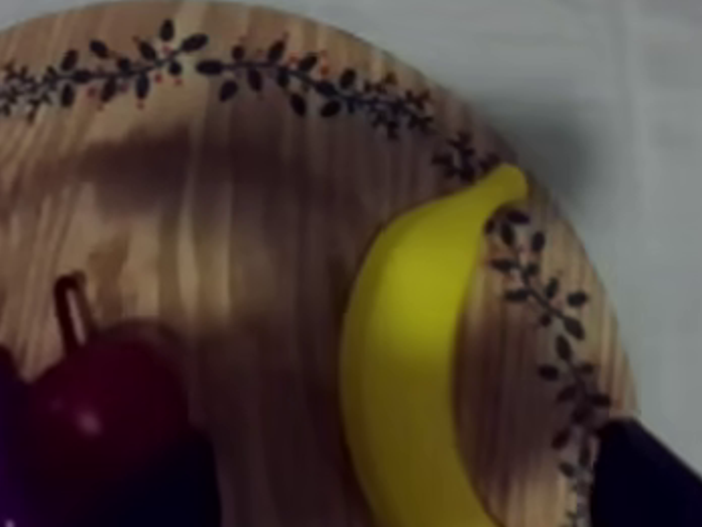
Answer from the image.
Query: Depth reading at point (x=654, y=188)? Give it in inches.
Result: 10.5 in
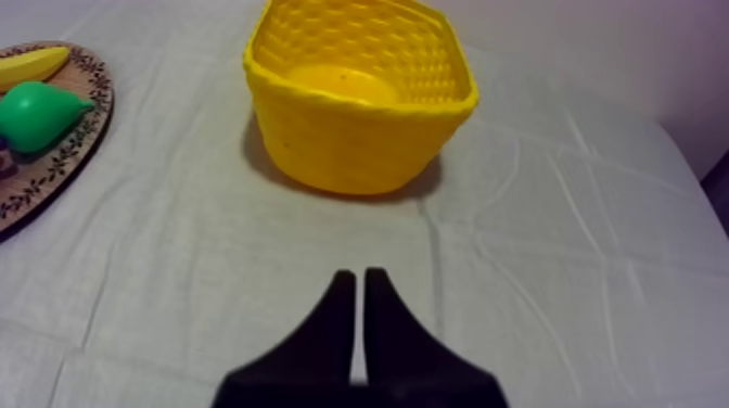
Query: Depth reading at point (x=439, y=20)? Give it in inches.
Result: 16.0 in
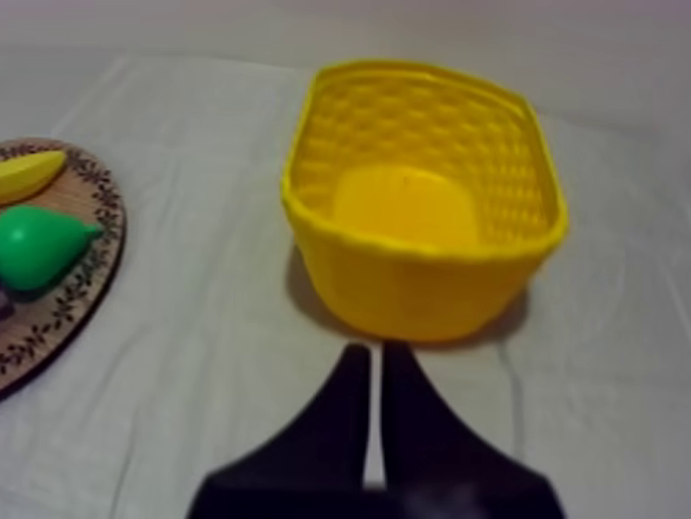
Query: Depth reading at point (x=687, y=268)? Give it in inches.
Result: 17.3 in
